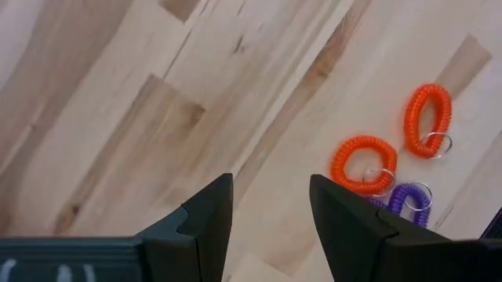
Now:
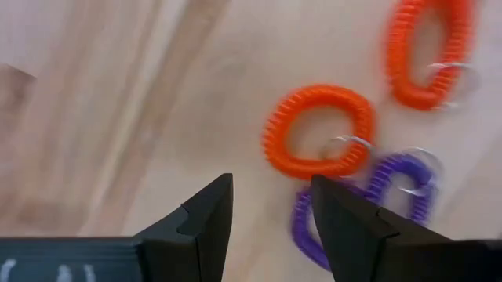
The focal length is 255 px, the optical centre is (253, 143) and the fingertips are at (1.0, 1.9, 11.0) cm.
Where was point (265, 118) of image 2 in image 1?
[334, 151]
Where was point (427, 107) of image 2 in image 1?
[426, 157]
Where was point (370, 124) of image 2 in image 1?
[394, 162]
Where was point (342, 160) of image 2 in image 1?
[376, 183]
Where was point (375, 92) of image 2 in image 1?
[397, 144]
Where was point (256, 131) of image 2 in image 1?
[326, 159]
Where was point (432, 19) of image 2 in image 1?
[429, 107]
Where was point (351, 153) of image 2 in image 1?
[382, 179]
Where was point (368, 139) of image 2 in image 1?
[392, 171]
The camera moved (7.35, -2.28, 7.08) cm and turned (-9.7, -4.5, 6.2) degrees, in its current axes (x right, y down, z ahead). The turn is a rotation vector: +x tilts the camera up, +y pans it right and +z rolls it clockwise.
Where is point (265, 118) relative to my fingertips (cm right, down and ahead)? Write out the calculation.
Match in image 1: (334, 151)
Lens distortion: small
Corrected for the turn = (334, 151) rotated by (9.7, 4.5, -6.2) degrees = (356, 97)
Parallax in x = 356 - 265 = 91 px
Pixels from centre = 356 - 253 = 103 px
Depth = (focal length * move right - pixels from centre * move ahead) / parallax = (255 * 7.35 - 103 * 7.08) / 91 = (1874.25 - 729.24) / 91 = 1145.01 / 91 = 12.6 cm
Right of the camera = (x - centre x) * depth / focal length = (265 - 253) * 12.6 / 255 = 0.6 cm
Down from the camera = (y - centre y) * depth / focal length = (118 - 143) * 12.6 / 255 = -1.2 cm
Offset = (right, down, depth) - fingertips = (0.6, -1.2, 12.6) - (1.0, 1.9, 11.0) = (-0.4, -3.1, 1.6) cm
Between the fingers? no
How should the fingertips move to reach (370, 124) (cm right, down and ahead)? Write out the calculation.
Match in image 1: (394, 162)
Lens distortion: small
Corrected for the turn = (394, 162) rotated by (9.7, 4.5, -6.2) degrees = (421, 101)
Parallax in x = 421 - 370 = 51 px
Pixels from centre = 421 - 253 = 168 px
Depth = (focal length * move right - pixels from centre * move ahead) / parallax = (255 * 7.35 - 168 * 7.08) / 51 = (1874.25 - 1189.44) / 51 = 684.81 / 51 = 13.4 cm
Right of the camera = (x - centre x) * depth / focal length = (370 - 253) * 13.4 / 255 = 6.1 cm
Down from the camera = (y - centre y) * depth / focal length = (124 - 143) * 13.4 / 255 = -1.0 cm
Offset = (right, down, depth) - fingertips = (6.1, -1.0, 13.4) - (1.0, 1.9, 11.0) = (5.1, -2.9, 2.4) cm
Between the fingers? no
